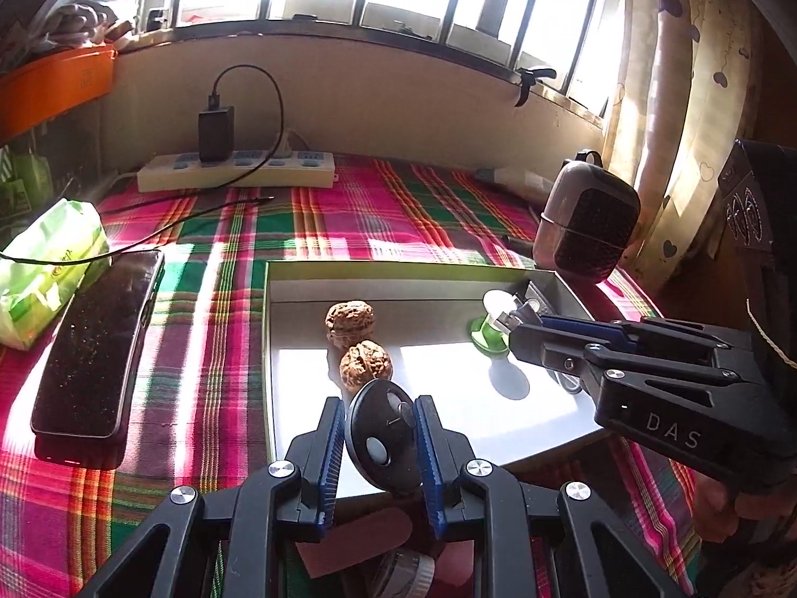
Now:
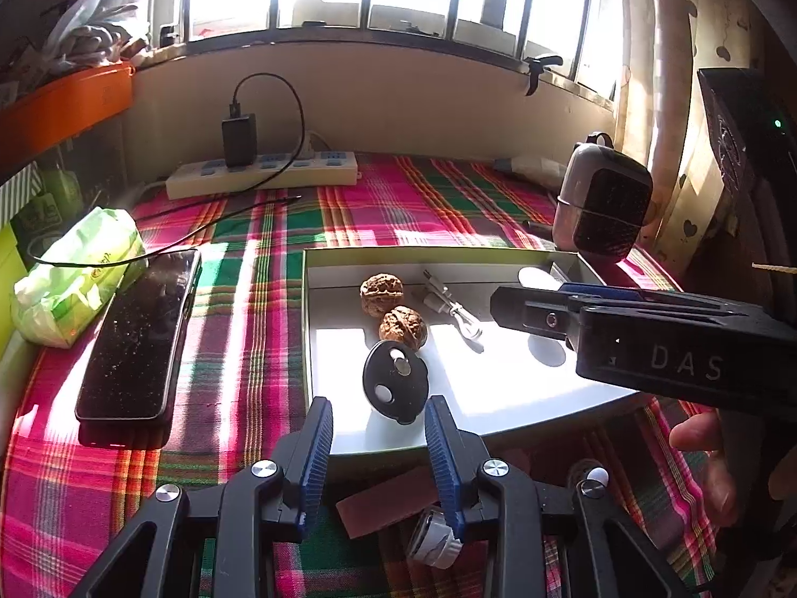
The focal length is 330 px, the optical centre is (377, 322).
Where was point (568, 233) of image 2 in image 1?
[549, 251]
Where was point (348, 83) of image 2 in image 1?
[333, 81]
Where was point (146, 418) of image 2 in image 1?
[100, 436]
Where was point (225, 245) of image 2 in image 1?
[190, 247]
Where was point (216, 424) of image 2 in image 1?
[171, 446]
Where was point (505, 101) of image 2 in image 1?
[492, 111]
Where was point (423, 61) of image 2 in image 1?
[413, 64]
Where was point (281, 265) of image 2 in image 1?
[246, 273]
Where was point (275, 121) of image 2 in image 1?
[254, 115]
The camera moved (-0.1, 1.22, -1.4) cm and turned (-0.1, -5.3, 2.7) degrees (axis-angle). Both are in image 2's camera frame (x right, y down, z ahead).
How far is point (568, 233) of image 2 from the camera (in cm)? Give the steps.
Match in image 1: (549, 251)
Lens distortion: too large to triangulate
Depth ≈ 30.3 cm
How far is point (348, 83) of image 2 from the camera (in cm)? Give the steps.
Match in image 1: (333, 81)
Lens distortion: too large to triangulate
Depth ≈ 40.7 cm
